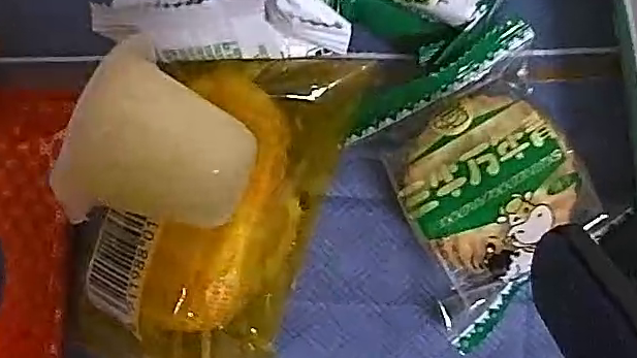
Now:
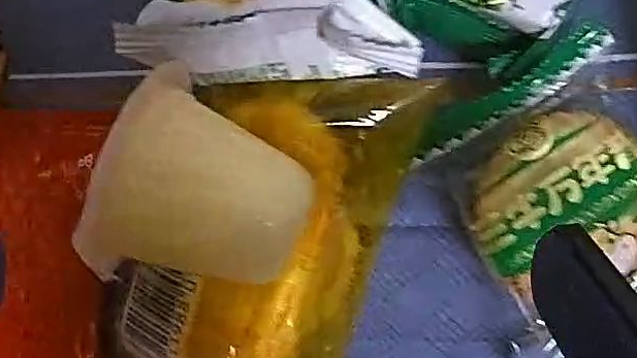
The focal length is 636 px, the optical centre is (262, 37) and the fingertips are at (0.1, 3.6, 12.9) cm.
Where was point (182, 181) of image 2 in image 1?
[142, 133]
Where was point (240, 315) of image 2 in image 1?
[191, 257]
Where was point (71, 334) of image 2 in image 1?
[42, 292]
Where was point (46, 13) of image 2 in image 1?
[32, 1]
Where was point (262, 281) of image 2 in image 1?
[212, 225]
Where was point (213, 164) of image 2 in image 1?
[172, 127]
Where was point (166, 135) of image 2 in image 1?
[132, 100]
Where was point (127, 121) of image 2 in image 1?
[97, 86]
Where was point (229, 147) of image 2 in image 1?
[187, 111]
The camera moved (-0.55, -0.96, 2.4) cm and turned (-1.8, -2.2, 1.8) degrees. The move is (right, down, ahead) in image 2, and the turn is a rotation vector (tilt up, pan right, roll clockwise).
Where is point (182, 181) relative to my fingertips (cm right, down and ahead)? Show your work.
Same point in image 1: (142, 133)
Lens distortion: small
Corrected for the turn = (142, 133) rotated by (1.8, 2.2, -1.8) degrees = (170, 115)
Disparity in y = 115 − 181 = -66 px
Pixels from centre = 115 − 37 = 78 px
Depth = (focal length × move down − pixels from centre × move ahead) / disparity = (636 × (-0.96) − 78 × 2.4) / (-66) = (-610.56 − 187.2) / (-66) = -797.76 / (-66) = 12.1 cm
Right of the camera = (x − centre x) × depth / focal length = (182 − 262) × 12.1 / 636 = -1.5 cm
Down from the camera = (y − centre y) × depth / focal length = (181 − 37) × 12.1 / 636 = 2.7 cm
Offset = (right, down, depth) − fingertips = (-1.5, 2.7, 12.1) − (0.1, 3.6, 12.9) = (-1.6, -0.9, -0.8) cm
Would the fingertips close on that exact spot? maybe
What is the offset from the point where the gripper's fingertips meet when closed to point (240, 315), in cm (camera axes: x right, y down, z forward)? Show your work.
Same point in image 1: (191, 257)
Lens distortion: too large to triangulate
Depth by eye ≈ 13.6 cm
Right of the camera ≈ -0.5 cm
Down from the camera ≈ 6.4 cm
Offset = (right, down, depth) − fingertips = (-0.5, 6.4, 13.6) − (0.1, 3.6, 12.9) = (-0.6, 2.8, 0.7) cm
Would the fingertips close on that exact spot? no
